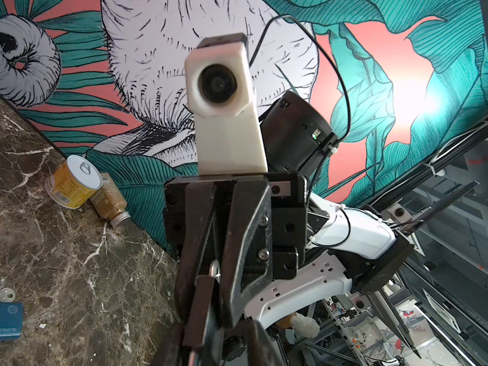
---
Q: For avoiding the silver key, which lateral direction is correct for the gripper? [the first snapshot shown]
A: right
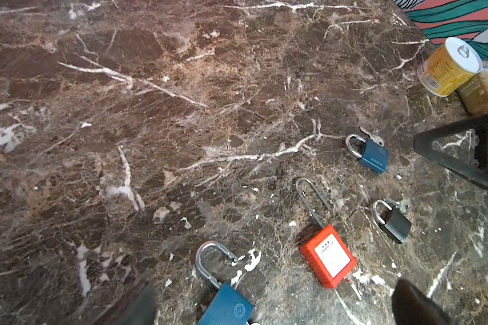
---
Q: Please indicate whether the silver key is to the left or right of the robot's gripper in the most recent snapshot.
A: right
